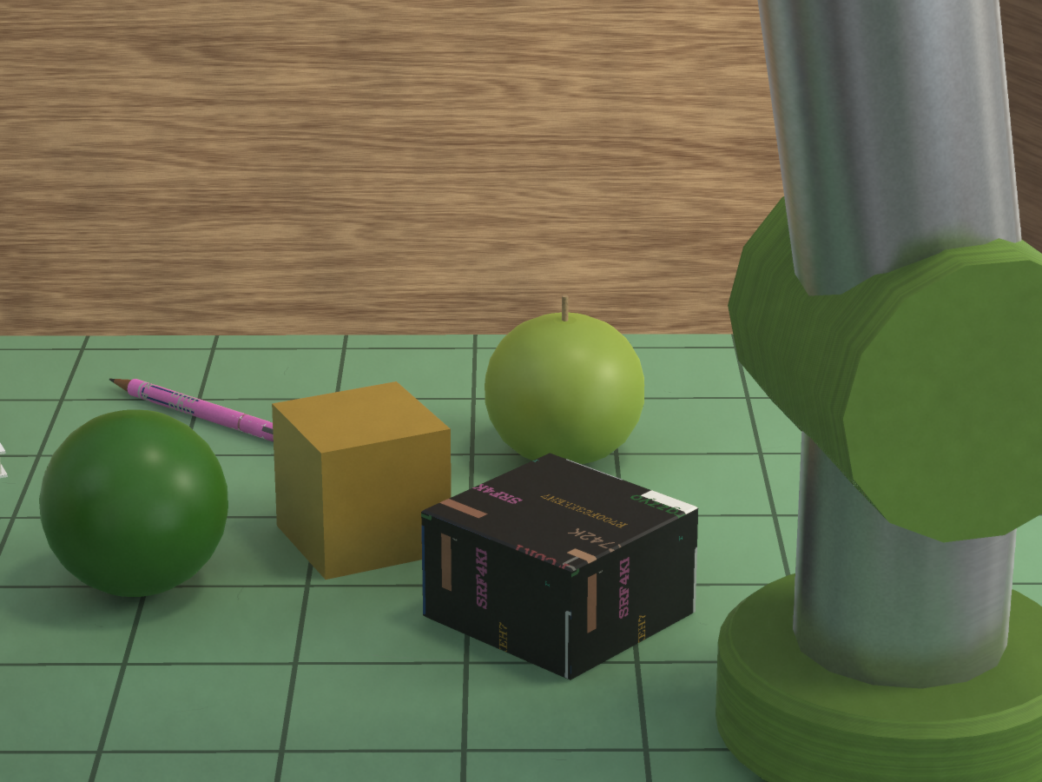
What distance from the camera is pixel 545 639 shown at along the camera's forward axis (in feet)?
2.840

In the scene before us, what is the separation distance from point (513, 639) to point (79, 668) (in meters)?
0.148

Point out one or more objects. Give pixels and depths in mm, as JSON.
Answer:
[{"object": "block", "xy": [358, 476], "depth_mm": 924}, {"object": "box", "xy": [559, 564], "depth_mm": 851}]

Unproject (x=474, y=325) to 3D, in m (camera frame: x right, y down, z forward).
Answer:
(-0.027, -0.038, 1.480)

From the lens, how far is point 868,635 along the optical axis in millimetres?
785

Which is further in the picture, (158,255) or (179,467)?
(158,255)

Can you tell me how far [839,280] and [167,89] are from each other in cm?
75.1

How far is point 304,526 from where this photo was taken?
0.946m

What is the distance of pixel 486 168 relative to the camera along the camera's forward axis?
144.3cm

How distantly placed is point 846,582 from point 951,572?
3.2cm

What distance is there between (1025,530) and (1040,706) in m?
0.197

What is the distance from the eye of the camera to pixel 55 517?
35.18 inches

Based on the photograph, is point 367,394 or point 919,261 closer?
point 919,261

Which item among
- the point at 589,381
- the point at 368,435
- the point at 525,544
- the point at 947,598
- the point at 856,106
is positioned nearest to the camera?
the point at 856,106

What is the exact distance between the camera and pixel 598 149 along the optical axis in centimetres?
143.9

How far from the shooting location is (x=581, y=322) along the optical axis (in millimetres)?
1011

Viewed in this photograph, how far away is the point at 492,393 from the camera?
3.311ft

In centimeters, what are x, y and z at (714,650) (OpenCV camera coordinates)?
(6.7, 8.9, 88.4)
